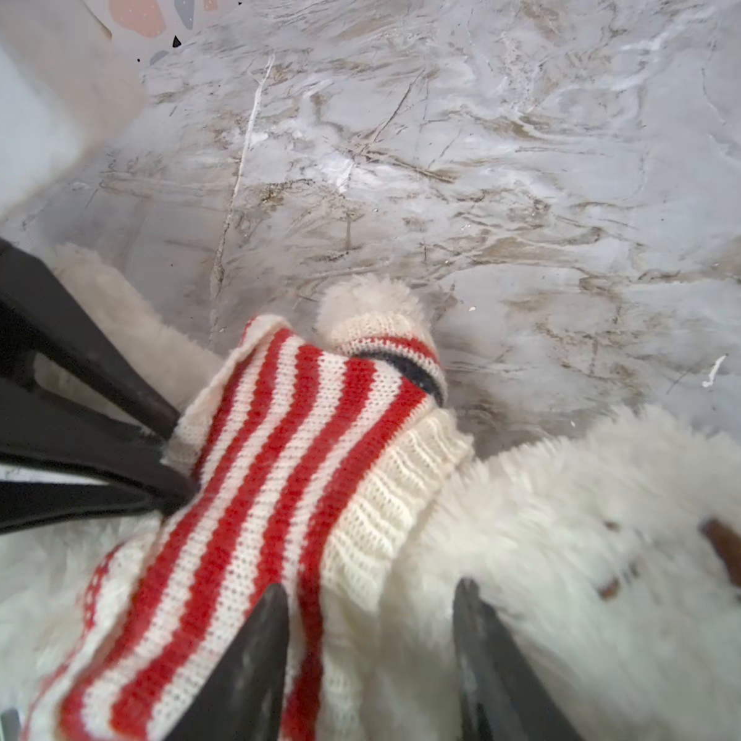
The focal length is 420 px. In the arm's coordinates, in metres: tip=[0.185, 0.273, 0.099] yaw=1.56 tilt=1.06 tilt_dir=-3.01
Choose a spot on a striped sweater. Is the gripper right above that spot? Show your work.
Striped sweater: at (325, 438)
Where the gripper would land: (375, 606)
Gap right in the picture ≈ -0.013 m
Gap up in the picture ≈ 0.041 m
Picture right, in the arm's axes = (cos(yaw), sin(yaw)) = (cos(1.56), sin(1.56)) = (0.011, 1.000)
Picture up, in the arm's axes = (-sin(yaw), cos(yaw)) = (-1.000, 0.011)
Move = gap right × picture right + gap up × picture up = -0.013 × (0.011, 1.000) + 0.041 × (-1.000, 0.011) = (-0.041, -0.013) m
Goal = tip + move = (0.185, 0.273) + (-0.041, -0.013) = (0.144, 0.260) m
Distance to move = √((-0.041)² + (-0.013)²) = 0.043 m
Lined up (within 0.02 m)? 0.043 ≥ 0.02, so no
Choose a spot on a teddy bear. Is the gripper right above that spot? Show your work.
Teddy bear: at (54, 621)
Where the gripper would land: (375, 606)
Gap right in the picture ≈ -0.100 m
Gap up in the picture ≈ -0.001 m
Picture right, in the arm's axes = (cos(yaw), sin(yaw)) = (cos(1.56), sin(1.56)) = (0.011, 1.000)
Picture up, in the arm's axes = (-sin(yaw), cos(yaw)) = (-1.000, 0.011)
Move = gap right × picture right + gap up × picture up = -0.100 × (0.011, 1.000) + (-0.001) × (-1.000, 0.011) = (0.000, -0.100) m
Goal = tip + move = (0.185, 0.273) + (0.000, -0.100) = (0.185, 0.173) m
Distance to move = √(0.000² + (-0.100)²) = 0.100 m
Lined up (within 0.02 m)? 0.100 ≥ 0.02, so no
